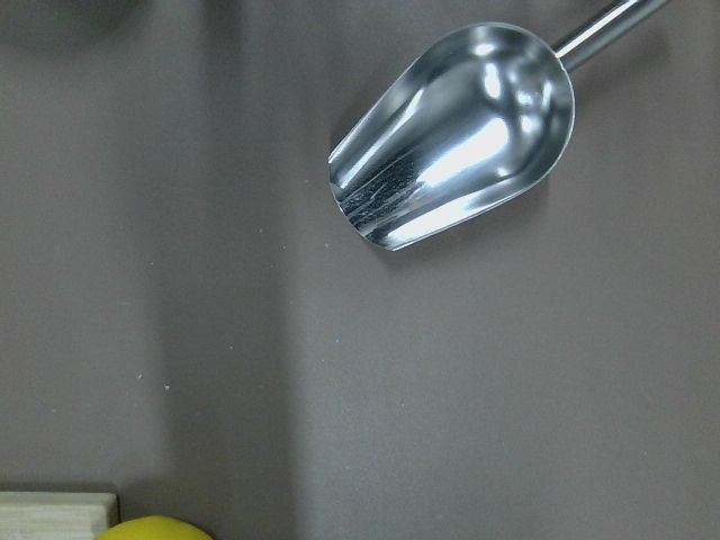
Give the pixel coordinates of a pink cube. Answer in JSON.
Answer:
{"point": null}
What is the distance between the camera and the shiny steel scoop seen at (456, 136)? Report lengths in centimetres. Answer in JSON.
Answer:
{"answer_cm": 31.3}
